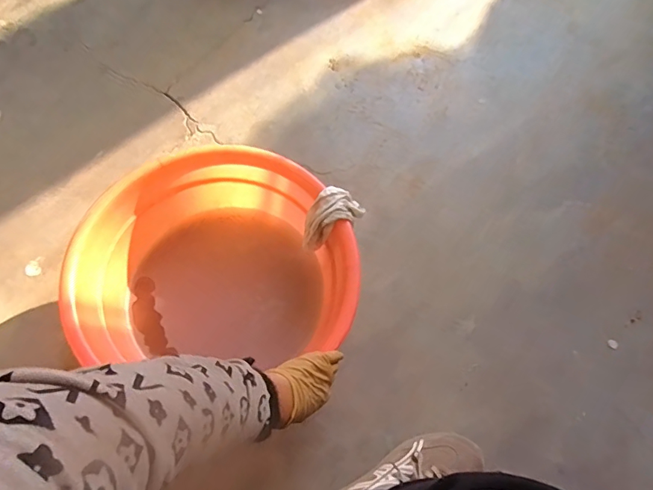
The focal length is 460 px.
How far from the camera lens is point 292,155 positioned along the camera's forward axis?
91.2cm

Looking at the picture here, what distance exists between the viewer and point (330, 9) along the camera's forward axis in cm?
113.9

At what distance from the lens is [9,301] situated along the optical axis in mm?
766

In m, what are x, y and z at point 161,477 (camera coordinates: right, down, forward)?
(-0.088, 0.124, 0.243)

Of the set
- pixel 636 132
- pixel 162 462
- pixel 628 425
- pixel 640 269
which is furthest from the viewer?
pixel 636 132

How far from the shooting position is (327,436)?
68.9 cm

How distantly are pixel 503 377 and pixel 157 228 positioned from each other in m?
0.631

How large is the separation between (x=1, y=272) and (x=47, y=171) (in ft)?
0.719

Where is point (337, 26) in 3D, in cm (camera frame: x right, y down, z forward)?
(2.6, -51.8, 107.9)

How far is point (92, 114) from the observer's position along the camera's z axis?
94.6cm

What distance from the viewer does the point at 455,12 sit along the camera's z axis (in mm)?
1125

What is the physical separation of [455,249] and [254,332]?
39.7cm

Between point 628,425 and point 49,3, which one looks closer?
point 628,425

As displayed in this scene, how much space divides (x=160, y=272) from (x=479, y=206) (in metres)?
0.606

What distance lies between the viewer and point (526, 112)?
1008 millimetres

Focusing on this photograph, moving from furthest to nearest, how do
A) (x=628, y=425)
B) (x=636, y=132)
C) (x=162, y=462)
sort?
(x=636, y=132) > (x=628, y=425) > (x=162, y=462)

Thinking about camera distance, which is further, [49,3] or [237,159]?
[49,3]

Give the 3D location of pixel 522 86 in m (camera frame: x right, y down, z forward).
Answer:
(0.446, -0.362, 1.039)

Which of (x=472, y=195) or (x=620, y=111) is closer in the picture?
(x=472, y=195)

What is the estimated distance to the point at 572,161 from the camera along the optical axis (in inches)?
37.89

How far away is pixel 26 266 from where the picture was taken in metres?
0.787

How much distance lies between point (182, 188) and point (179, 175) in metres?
0.025

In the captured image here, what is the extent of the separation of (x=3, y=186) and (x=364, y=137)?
706mm
